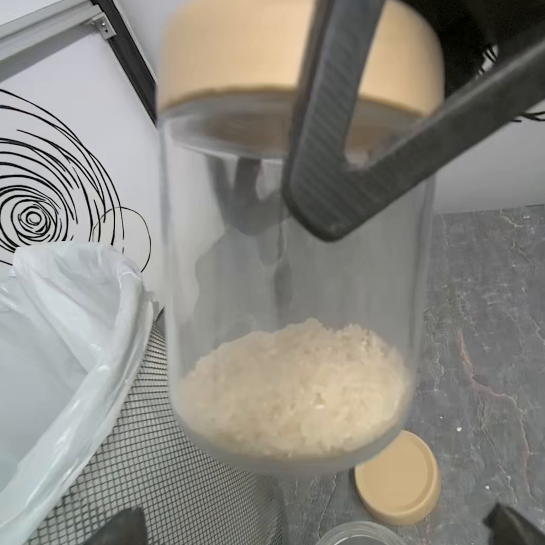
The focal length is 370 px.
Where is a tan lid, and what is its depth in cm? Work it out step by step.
Pixel: (396, 481)
Edges: (368, 509), (434, 458)
Size in the image = √((434 − 368)² + (509 − 458)²) = 83 px
Actual size ≈ 7.8 cm
Depth = focal length × actual size / size in the image = 370 × 7.8 / 83 = 34.8 cm
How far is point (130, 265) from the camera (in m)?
0.230
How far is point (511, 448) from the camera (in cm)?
35.8
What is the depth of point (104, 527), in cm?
8.2
